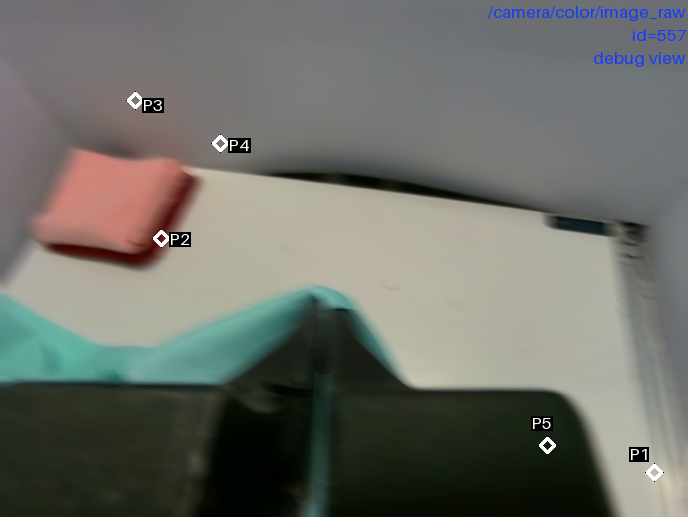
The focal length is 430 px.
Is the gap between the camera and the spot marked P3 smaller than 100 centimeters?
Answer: Yes
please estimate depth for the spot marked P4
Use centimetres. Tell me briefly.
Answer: Around 89.3 centimeters.
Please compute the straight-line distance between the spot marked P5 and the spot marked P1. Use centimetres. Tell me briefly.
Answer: They're about 74.3 centimeters apart.
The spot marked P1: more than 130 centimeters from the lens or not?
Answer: No
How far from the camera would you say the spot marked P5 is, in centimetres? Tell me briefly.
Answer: The depth is 3.1 centimeters.
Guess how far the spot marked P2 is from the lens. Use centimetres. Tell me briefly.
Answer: The spot marked P2 sits about 81.0 centimeters away.
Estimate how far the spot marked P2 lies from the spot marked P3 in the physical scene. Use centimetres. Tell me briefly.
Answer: I'd say 27.4 centimeters.
